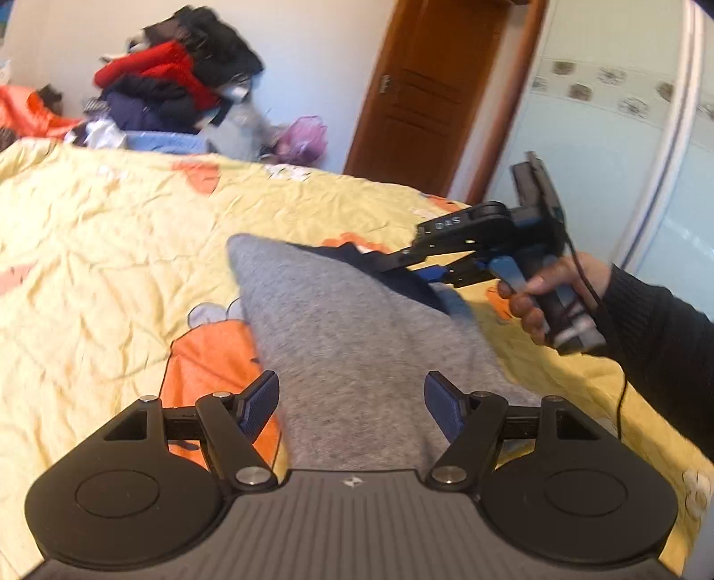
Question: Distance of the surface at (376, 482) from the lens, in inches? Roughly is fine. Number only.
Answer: 2

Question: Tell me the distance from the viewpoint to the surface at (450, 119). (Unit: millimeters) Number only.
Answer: 2228

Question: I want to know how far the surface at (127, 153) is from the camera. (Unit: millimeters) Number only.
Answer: 478

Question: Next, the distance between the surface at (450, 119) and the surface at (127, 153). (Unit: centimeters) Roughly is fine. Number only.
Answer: 238

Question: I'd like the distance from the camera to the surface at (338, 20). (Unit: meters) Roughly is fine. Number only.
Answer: 1.66

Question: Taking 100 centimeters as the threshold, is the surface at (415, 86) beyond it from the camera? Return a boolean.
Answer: True

